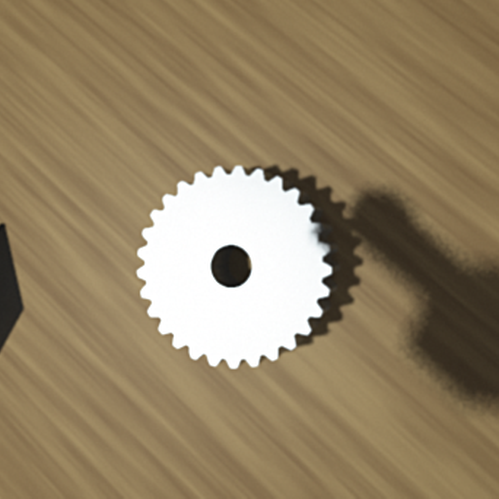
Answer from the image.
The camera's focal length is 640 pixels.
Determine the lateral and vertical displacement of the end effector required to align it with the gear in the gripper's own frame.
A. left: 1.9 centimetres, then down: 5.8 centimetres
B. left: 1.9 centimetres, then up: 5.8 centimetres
A.
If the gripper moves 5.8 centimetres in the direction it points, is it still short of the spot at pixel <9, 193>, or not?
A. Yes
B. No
A.
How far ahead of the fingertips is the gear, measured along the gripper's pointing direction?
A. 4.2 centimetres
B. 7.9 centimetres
B.
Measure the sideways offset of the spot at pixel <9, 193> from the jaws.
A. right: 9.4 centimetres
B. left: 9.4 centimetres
B.
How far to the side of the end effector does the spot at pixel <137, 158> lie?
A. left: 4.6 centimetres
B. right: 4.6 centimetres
A.
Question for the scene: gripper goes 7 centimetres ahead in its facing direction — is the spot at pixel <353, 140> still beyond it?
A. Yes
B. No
A.
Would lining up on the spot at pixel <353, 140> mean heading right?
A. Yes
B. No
A.
